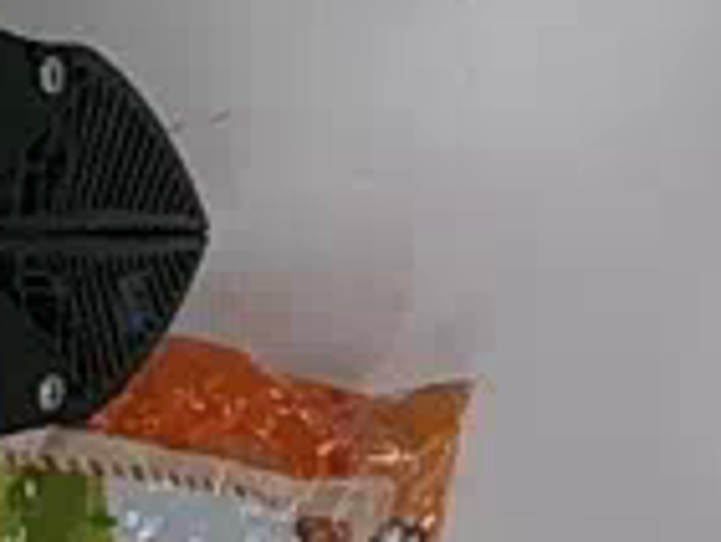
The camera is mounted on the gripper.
**Question:** Using depth, how far is pixel [565, 181] from pixel [319, 161]? (in cm) No need to be exact. Don't use digits.
**Answer:** eight centimetres

**Question:** How much distance lies between pixel [283, 263] and pixel [416, 120], point to point? (in cm) No need to be exact. Don't use digits.
**Answer:** five centimetres

**Question:** how far away is pixel [416, 120] from the camera in this shot
(in cm) No need to be exact. Don't use digits.
**Answer:** twenty-seven centimetres

**Question:** What distance separates pixel [304, 242] from the camera? (in cm) No need to be exact. Don't use digits.
**Answer:** twenty-six centimetres

